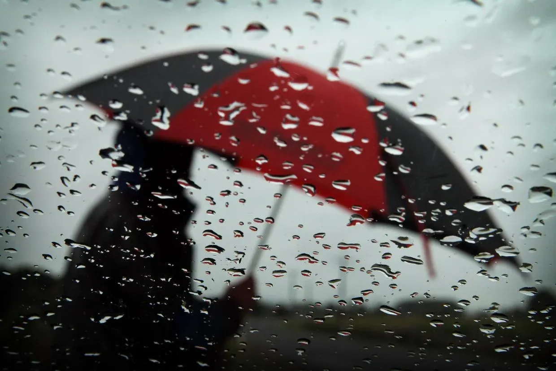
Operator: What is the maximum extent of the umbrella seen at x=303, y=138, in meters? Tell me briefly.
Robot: Around 1.060 m long.
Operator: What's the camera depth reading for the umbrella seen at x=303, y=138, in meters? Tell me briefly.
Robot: Close to 0.923 m.
